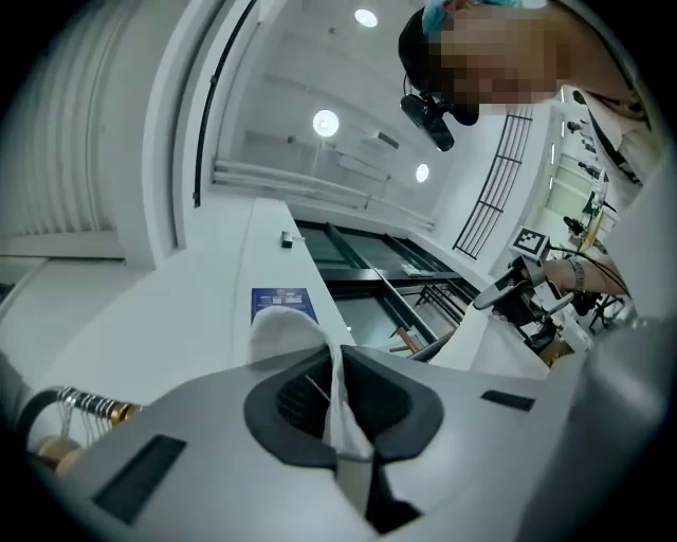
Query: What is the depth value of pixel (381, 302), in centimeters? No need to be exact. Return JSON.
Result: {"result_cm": 178}
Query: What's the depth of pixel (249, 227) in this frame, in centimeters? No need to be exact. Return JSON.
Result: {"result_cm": 141}
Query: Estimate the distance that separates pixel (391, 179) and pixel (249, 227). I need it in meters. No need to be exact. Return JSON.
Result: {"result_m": 3.97}
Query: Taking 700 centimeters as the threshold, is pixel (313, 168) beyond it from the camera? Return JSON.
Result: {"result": false}
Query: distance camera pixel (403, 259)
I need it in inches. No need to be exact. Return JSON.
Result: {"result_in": 136}
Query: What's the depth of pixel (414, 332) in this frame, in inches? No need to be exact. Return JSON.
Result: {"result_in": 55}
